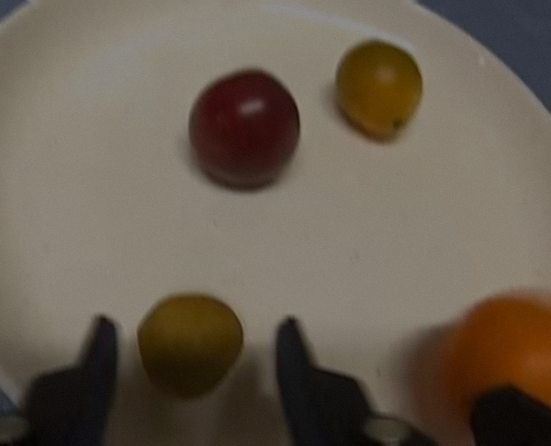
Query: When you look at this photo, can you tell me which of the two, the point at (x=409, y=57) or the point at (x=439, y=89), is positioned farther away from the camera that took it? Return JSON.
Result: {"estimate": "point at (x=439, y=89)"}
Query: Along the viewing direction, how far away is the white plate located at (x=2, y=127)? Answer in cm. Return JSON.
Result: {"estimate_cm": 15.9}
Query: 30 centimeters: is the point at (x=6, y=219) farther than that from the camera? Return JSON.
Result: {"estimate": false}
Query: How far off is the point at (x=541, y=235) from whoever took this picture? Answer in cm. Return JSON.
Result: {"estimate_cm": 19.9}
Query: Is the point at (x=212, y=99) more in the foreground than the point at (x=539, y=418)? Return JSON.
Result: {"estimate": false}
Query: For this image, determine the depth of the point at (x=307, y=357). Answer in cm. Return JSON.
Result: {"estimate_cm": 10.5}
